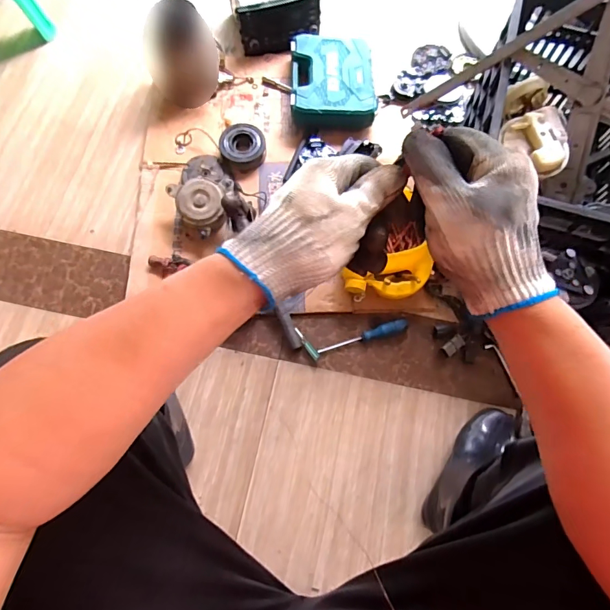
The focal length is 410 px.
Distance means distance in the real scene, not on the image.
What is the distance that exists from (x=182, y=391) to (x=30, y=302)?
0.374 m

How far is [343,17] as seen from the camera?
3.628 ft

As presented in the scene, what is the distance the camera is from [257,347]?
2.748 feet

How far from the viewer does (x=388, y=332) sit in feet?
2.699

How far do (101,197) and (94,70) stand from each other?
0.369m

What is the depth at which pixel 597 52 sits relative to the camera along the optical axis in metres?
0.645

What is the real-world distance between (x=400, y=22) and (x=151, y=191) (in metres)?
0.833

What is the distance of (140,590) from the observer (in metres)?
0.340

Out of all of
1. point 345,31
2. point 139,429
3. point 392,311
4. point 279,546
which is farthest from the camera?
point 345,31

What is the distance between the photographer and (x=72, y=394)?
228 mm

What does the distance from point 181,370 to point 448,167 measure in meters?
0.218

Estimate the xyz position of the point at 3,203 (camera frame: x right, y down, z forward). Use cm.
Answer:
(-68.6, -23.1, 95.4)

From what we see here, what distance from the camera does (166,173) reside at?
953 millimetres

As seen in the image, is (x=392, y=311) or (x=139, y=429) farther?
(x=392, y=311)

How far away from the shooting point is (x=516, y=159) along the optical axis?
0.249m

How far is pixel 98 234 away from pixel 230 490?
61.4 cm

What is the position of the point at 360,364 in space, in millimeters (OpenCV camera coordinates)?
(112, 120, 827)

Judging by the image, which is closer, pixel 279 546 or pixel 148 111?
pixel 279 546

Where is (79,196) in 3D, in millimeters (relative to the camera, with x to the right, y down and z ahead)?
(-519, -250, 959)

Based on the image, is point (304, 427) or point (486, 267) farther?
point (304, 427)

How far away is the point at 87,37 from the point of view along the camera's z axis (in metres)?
1.121

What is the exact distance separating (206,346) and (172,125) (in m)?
0.905

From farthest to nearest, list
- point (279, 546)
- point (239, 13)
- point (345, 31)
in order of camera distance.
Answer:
point (345, 31), point (239, 13), point (279, 546)
